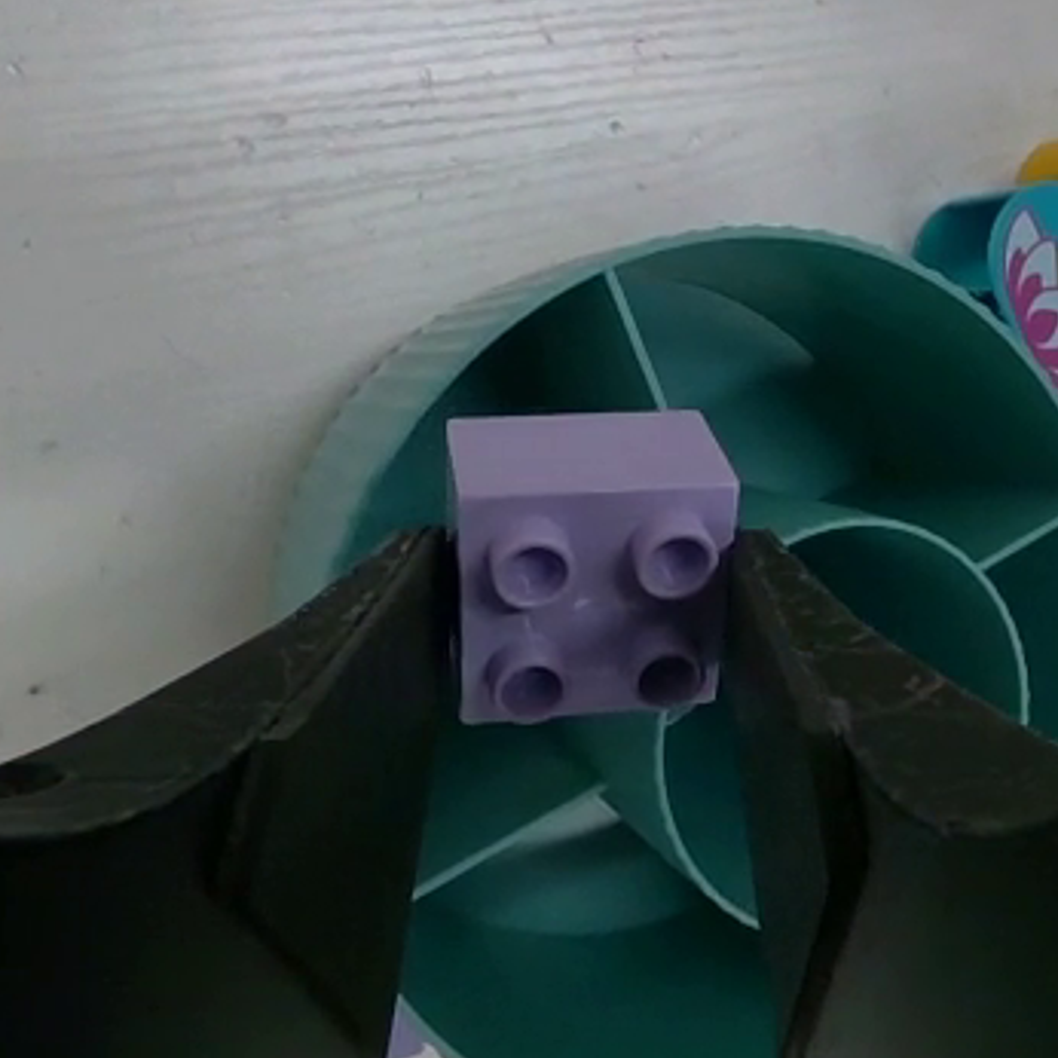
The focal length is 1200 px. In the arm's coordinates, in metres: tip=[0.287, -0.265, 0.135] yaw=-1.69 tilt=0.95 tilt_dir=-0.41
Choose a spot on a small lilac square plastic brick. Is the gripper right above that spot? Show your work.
Small lilac square plastic brick: pixel (594, 521)
Spot straight below the gripper: (579, 553)
Offset right in the image: about -0.003 m
Offset up in the image: about 0.006 m
Image right, in the arm's axes = (cos(yaw), sin(yaw)) = (cos(-1.69), sin(-1.69)) = (-0.119, -0.993)
Image up, in the arm's axes = (-sin(yaw), cos(yaw)) = (0.993, -0.119)
Move = offset right * image right + offset up * image up = -0.003 * (-0.119, -0.993) + 0.006 * (0.993, -0.119) = (0.006, 0.002) m
Target = tip + move = (0.287, -0.265) + (0.006, 0.002) = (0.293, -0.263) m
Length of the move = sqrt(0.006^2 + 0.002^2) = 0.006 m
Lined up (within 0.02 m)? 0.006 < 0.02, so yes
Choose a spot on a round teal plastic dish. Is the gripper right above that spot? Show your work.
Round teal plastic dish: pixel (588, 973)
Spot straight below the gripper: (579, 553)
Offset right in the image: about 0.023 m
Offset up in the image: about -0.083 m
Image right, in the arm's axes = (cos(yaw), sin(yaw)) = (cos(-1.69), sin(-1.69)) = (-0.119, -0.993)
Image up, in the arm's axes = (-sin(yaw), cos(yaw)) = (0.993, -0.119)
Move = offset right * image right + offset up * image up = 0.023 * (-0.119, -0.993) + (-0.083) * (0.993, -0.119) = (-0.085, -0.013) m
Target = tip + move = (0.287, -0.265) + (-0.085, -0.013) = (0.202, -0.278) m
Length of the move = sqrt((-0.085)^2 + (-0.013)^2) = 0.086 m
Lined up (within 0.02 m)? 0.086 >= 0.02, so no
